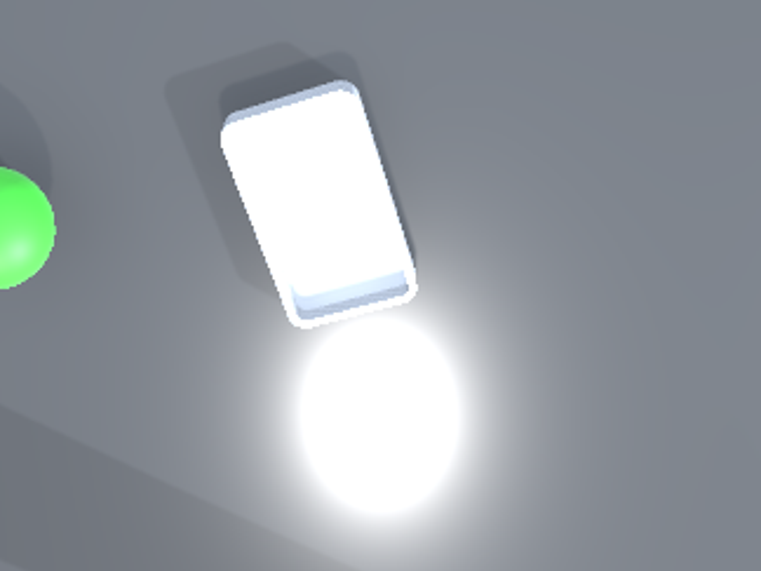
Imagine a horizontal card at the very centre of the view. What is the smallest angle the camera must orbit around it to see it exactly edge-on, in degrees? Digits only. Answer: 61
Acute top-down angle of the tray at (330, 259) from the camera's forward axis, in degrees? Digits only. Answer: 14
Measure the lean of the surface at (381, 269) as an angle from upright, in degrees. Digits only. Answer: 90
